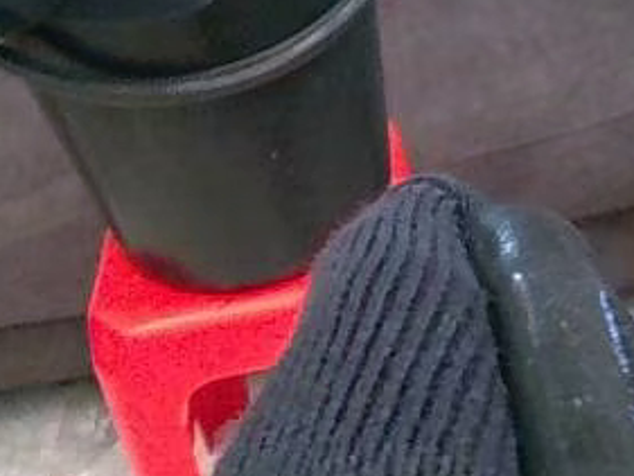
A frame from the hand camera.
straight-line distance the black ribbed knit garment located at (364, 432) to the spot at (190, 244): 0.62 m
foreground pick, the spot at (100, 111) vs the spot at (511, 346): The spot at (511, 346)
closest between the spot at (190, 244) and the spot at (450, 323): The spot at (450, 323)
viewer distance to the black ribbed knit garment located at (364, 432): 0.06 m
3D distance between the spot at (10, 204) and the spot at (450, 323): 0.97 m
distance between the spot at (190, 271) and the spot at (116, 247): 0.10 m
